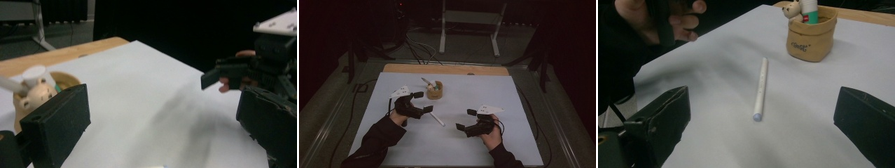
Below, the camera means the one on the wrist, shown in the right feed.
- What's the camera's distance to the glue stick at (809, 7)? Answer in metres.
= 0.25
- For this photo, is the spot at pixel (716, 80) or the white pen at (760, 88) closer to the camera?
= white pen at (760, 88)
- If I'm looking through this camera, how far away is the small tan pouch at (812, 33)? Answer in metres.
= 0.25
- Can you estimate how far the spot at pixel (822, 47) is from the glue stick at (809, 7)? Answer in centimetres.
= 7
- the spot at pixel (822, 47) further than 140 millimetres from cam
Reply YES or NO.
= YES
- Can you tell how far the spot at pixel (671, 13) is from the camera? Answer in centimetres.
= 24
